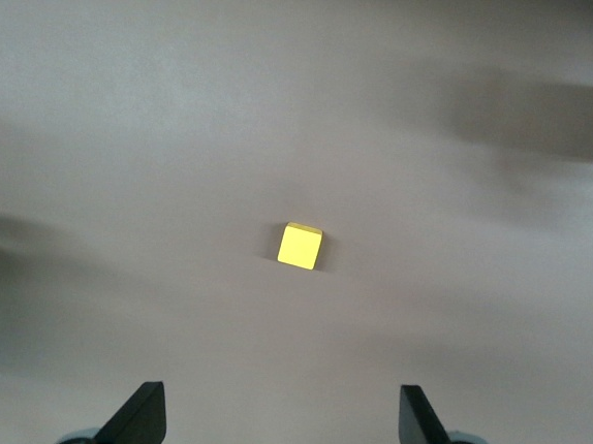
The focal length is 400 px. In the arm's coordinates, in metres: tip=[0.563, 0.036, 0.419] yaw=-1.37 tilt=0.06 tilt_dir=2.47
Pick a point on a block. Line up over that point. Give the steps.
Block: pixel (301, 247)
Where the gripper would land: (314, 250)
Offset right in the image ≈ -0.018 m
Offset up in the image ≈ 0.006 m
Image right, in the arm's axes = (cos(yaw), sin(yaw)) = (cos(-1.37), sin(-1.37)) = (0.199, -0.980)
Image up, in the arm's axes = (-sin(yaw), cos(yaw)) = (0.980, 0.199)
Move = offset right × image right + offset up × image up = -0.018 × (0.199, -0.980) + 0.006 × (0.980, 0.199) = (0.002, 0.019) m
Goal = tip + move = (0.563, 0.036) + (0.002, 0.019) = (0.565, 0.055) m
Length of the move = √(0.002² + 0.019²) = 0.019 m
Lined up to begin with (within 0.02 m)? 0.019 < 0.02, so yes
